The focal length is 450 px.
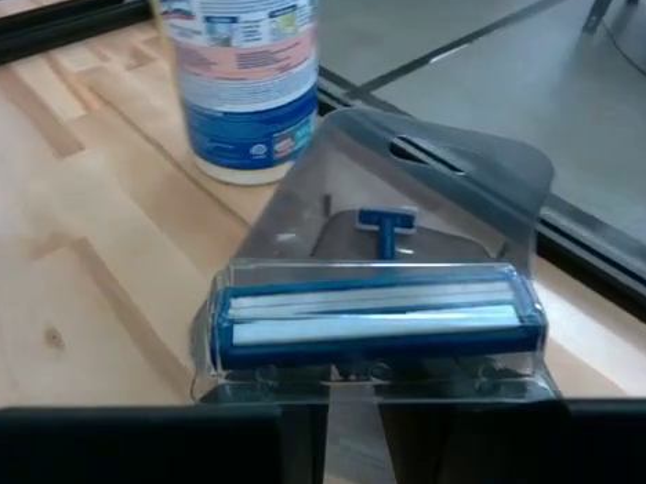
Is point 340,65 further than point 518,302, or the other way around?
point 340,65

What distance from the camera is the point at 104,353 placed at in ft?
0.847

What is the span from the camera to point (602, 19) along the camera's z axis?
2.463 m

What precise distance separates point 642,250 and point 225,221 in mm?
1530

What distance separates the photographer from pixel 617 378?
0.256m

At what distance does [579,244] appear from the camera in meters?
0.301

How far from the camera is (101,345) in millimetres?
261

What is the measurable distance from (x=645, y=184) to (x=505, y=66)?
2.897 ft

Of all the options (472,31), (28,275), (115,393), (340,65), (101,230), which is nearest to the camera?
(115,393)

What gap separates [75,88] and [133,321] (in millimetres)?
301

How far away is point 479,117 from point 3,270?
1.885 m

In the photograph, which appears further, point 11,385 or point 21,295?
point 21,295

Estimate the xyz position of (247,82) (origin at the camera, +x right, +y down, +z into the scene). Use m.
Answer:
(-0.048, -0.103, 0.286)

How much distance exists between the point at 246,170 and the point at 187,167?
6.3 cm

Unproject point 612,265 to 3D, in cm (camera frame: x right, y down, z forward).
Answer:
(18.6, 1.5, 29.0)

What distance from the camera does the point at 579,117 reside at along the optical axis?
189.8 cm

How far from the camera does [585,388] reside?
0.825 ft

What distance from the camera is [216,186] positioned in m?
0.355

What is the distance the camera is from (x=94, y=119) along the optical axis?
413 mm

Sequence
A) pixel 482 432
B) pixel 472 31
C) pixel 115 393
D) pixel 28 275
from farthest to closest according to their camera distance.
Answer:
pixel 472 31 → pixel 28 275 → pixel 115 393 → pixel 482 432

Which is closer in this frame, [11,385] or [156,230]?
[11,385]

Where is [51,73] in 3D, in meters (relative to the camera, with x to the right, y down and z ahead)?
(-0.288, -0.179, 0.467)

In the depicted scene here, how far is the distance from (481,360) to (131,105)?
0.445 m
